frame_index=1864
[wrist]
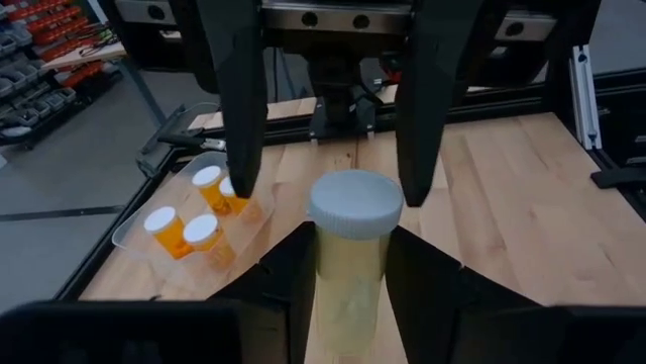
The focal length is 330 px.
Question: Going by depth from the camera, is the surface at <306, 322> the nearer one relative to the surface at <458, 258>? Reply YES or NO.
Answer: YES.

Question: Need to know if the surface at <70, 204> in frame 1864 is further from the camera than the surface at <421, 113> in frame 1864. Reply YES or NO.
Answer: YES.

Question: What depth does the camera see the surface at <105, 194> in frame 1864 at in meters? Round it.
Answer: Roughly 2.30 meters.

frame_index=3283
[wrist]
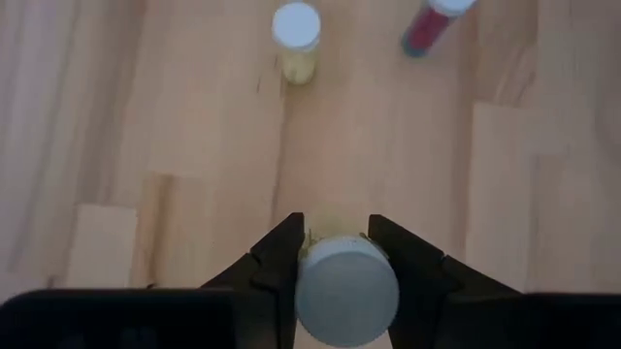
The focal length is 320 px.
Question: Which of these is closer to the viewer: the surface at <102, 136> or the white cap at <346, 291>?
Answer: The white cap at <346, 291>.

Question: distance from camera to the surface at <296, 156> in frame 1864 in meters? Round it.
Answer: Roughly 0.61 meters.

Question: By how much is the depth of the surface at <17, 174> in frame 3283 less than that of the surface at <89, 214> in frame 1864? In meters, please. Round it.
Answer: 1.93 meters.

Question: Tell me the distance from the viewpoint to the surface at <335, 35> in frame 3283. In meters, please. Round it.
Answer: Roughly 0.23 meters.

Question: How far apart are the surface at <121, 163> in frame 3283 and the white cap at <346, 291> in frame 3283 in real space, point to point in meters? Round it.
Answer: Roughly 0.21 meters.

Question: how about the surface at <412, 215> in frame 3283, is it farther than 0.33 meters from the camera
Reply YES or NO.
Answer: NO.

